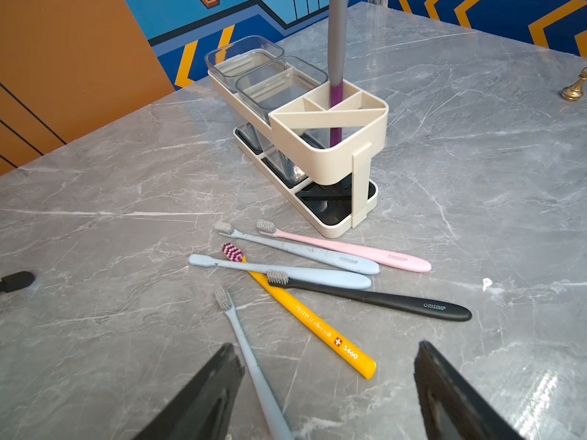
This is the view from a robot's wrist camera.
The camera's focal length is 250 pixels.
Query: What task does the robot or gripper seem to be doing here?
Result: It seems to be putting loose toothbrushes away into a holder.
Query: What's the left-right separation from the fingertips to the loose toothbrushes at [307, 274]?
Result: Left: 0.020 m.
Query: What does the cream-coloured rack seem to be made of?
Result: It seems to be made of plastic.
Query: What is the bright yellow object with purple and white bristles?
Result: It is a toothbrush.
